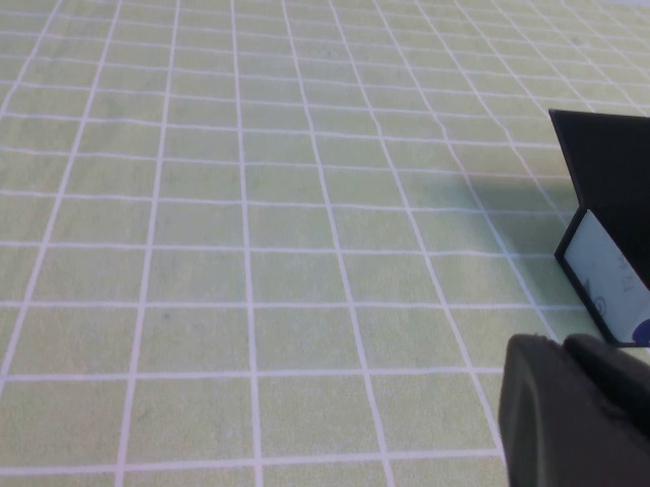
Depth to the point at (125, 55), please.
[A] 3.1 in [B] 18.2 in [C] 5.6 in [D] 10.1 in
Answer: B
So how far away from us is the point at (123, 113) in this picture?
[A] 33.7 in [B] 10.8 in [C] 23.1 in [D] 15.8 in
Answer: D
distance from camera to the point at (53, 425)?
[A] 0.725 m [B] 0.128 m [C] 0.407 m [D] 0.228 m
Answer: D
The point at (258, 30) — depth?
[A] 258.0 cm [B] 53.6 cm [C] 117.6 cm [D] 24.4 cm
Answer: B
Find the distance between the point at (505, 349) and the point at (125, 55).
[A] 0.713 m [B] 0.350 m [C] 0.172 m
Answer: B
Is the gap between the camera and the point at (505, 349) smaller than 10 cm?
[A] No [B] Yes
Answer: A
